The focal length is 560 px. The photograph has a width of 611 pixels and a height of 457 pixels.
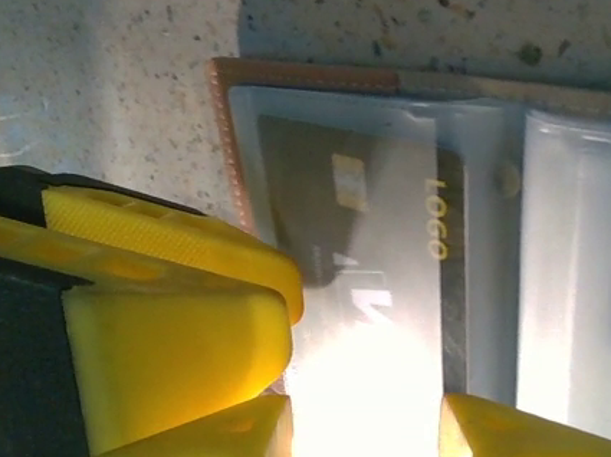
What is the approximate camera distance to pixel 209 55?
0.146 m

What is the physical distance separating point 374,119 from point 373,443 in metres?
0.095

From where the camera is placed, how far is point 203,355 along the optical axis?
0.311ft

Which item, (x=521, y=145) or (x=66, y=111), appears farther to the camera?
(x=66, y=111)

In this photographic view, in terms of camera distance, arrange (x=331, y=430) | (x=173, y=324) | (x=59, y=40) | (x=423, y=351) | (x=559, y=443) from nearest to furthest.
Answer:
(x=559, y=443)
(x=173, y=324)
(x=423, y=351)
(x=331, y=430)
(x=59, y=40)

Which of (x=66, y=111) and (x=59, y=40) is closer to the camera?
(x=59, y=40)

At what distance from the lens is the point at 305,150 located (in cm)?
12.1

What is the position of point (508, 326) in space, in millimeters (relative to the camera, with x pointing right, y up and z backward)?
(36, -17, -97)

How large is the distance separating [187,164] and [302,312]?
69 millimetres

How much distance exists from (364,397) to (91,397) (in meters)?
0.080

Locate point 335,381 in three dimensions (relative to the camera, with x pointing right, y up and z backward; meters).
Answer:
(0.008, -0.041, -0.153)

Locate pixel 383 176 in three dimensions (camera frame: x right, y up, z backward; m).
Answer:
(0.015, 0.010, -0.106)

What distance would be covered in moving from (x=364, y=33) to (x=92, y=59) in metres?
0.130

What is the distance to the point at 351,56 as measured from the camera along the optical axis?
0.359 ft

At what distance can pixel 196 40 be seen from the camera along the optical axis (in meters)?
0.148

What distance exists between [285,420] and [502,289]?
42mm

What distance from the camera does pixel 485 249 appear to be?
9.4 cm

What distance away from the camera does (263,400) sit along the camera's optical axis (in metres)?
0.088

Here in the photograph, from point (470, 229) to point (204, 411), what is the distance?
5.4 cm

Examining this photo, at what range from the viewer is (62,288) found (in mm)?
82

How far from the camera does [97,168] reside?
239 millimetres

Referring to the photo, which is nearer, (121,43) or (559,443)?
(559,443)

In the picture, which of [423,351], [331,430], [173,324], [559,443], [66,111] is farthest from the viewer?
[66,111]
